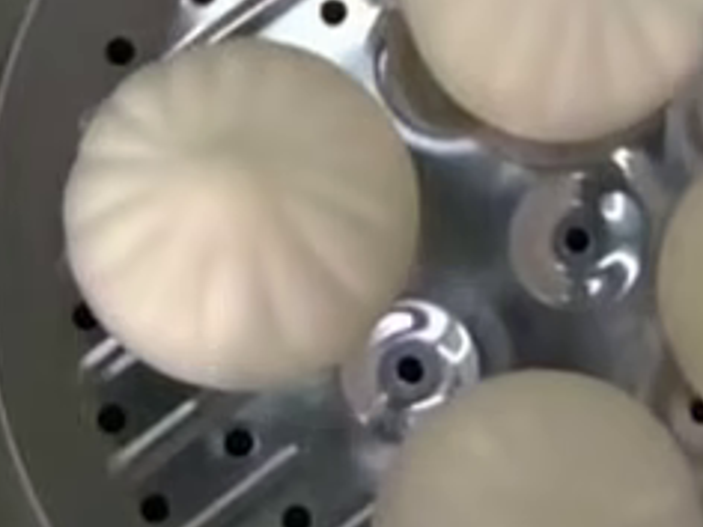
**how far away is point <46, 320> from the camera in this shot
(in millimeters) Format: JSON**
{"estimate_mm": 246}

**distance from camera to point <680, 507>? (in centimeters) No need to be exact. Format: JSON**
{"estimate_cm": 22}

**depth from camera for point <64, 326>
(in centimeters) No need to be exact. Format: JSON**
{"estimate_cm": 25}

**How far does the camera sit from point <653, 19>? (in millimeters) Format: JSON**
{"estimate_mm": 212}

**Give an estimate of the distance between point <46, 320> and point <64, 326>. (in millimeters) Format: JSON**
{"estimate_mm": 4}

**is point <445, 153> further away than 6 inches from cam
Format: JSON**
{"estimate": true}

